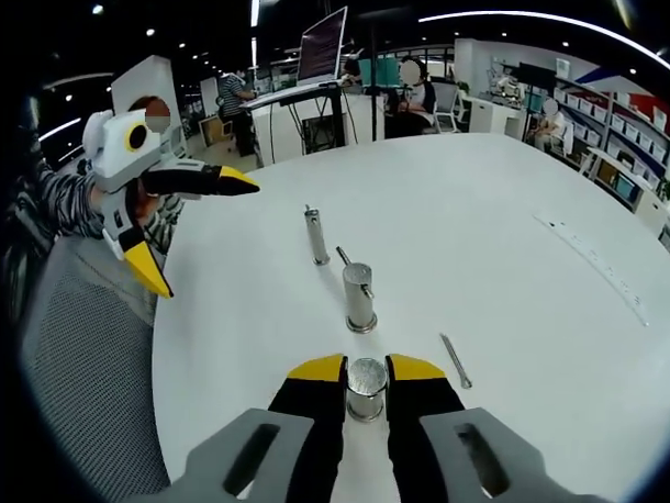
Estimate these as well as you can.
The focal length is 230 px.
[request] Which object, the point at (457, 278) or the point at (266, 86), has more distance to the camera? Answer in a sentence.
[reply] The point at (266, 86) is deeper.
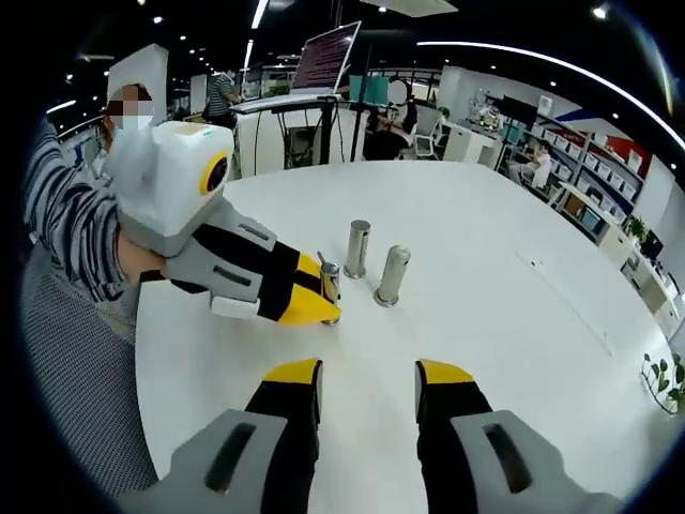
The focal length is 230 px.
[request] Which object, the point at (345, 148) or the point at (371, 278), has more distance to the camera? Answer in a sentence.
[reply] The point at (345, 148) is deeper.
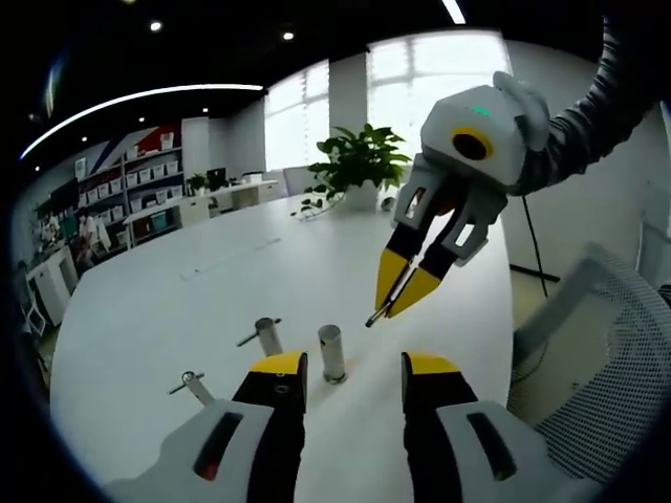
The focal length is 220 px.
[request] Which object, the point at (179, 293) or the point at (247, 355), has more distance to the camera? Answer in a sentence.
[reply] The point at (179, 293) is deeper.
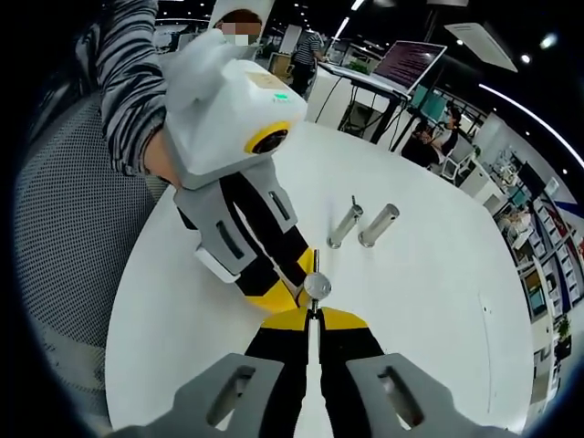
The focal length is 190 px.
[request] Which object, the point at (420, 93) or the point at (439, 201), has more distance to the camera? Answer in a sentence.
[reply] The point at (420, 93) is deeper.
